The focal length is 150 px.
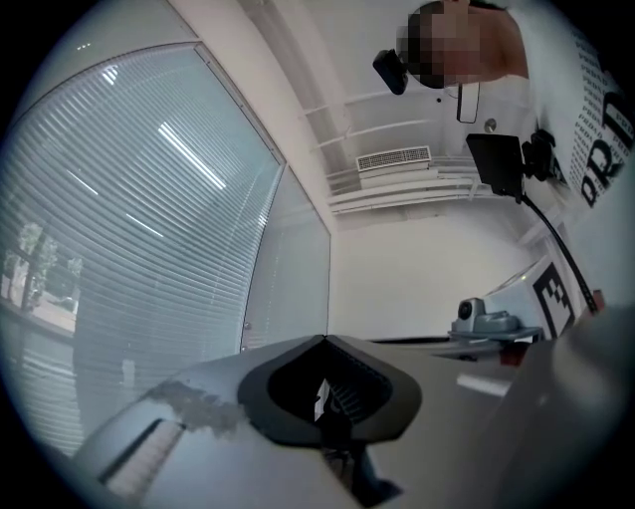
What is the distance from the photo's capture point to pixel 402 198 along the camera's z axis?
1.992 m

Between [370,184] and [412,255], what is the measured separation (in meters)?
1.196

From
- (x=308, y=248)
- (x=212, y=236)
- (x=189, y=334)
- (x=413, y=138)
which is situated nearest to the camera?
(x=189, y=334)

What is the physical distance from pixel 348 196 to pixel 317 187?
48.7 cm

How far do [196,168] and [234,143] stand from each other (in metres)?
0.337

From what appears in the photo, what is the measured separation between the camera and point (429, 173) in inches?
66.68

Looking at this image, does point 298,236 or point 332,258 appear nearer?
point 298,236

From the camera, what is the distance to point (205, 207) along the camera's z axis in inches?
22.07

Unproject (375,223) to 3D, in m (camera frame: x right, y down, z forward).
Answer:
(0.969, -0.517, 2.377)

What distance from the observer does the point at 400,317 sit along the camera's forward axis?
1.695 m

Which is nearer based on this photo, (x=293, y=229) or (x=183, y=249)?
(x=183, y=249)

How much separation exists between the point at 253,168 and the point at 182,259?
70.3 cm

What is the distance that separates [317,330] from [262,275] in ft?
3.134

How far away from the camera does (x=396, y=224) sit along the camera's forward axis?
2250 mm

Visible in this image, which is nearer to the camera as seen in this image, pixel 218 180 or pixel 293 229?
pixel 218 180

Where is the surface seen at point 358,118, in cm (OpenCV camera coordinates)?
(58.5, -196.2, 167.4)

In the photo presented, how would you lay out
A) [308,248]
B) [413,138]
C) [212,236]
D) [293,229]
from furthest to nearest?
[413,138] > [308,248] > [293,229] > [212,236]

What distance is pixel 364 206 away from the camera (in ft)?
7.141

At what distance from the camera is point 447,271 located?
1.700 metres

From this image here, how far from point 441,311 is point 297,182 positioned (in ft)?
7.590

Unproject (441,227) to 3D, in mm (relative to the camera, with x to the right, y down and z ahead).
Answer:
(1973, -434, 1970)

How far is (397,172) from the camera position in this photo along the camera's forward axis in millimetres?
1826

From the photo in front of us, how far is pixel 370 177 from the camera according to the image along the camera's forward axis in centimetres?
192.1
